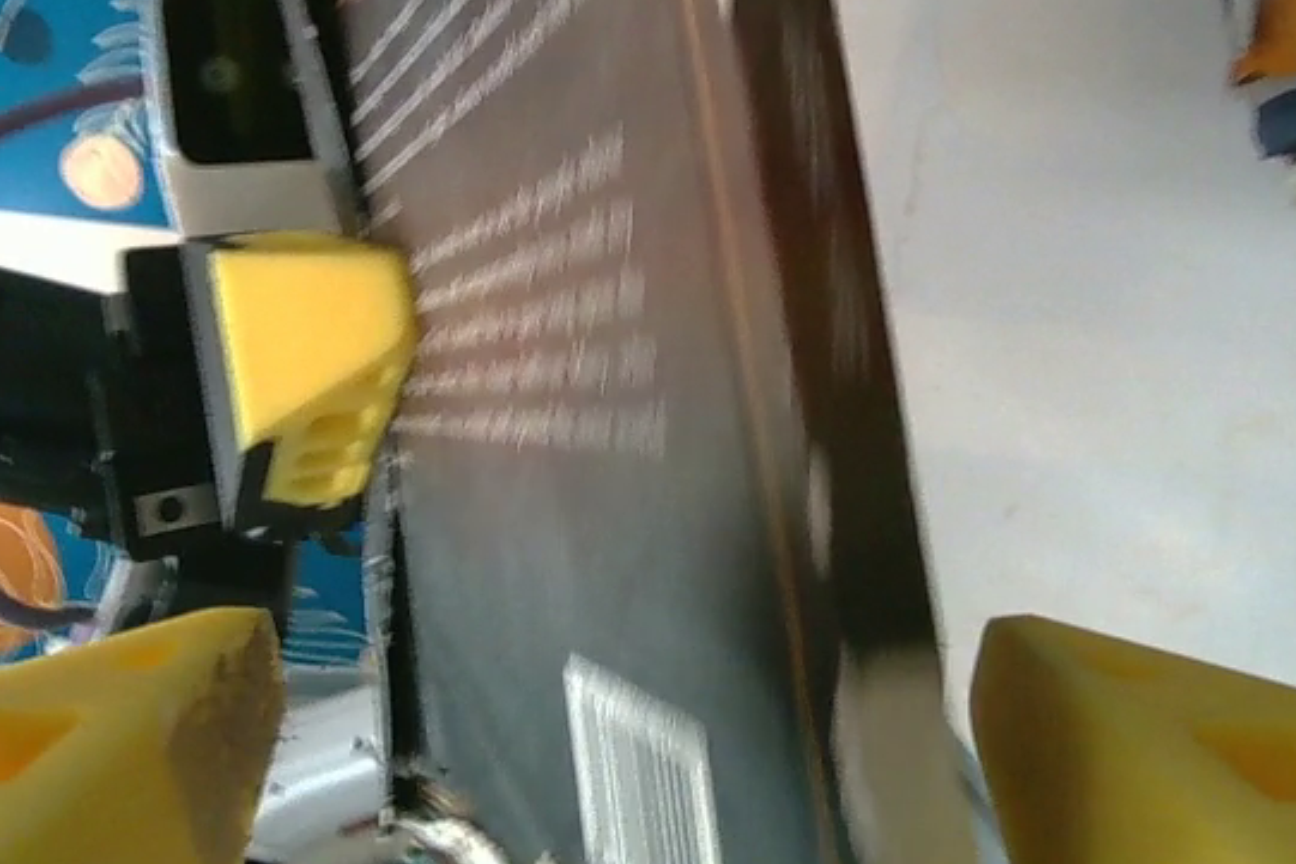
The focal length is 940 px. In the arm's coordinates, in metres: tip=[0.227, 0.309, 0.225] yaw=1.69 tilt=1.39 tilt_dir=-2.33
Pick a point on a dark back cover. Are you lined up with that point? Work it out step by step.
Dark back cover: at (571, 345)
Going straight down, the gripper lands: right of the image
Gap right in the image ~ -0.001 m
Gap up in the image ~ 0.033 m
Image right, in the arm's axes = (cos(yaw), sin(yaw)) = (cos(1.69), sin(1.69)) = (-0.119, 0.993)
Image up, in the arm's axes = (-sin(yaw), cos(yaw)) = (-0.993, -0.119)
Move = gap right * image right + gap up * image up = -0.001 * (-0.119, 0.993) + 0.033 * (-0.993, -0.119) = (-0.033, -0.005) m
Target = tip + move = (0.227, 0.309) + (-0.033, -0.005) = (0.194, 0.304) m
Length of the move = sqrt((-0.033)**2 + (-0.005)**2) = 0.033 m
Lined up (within 0.02 m)? 0.033 >= 0.02, so no
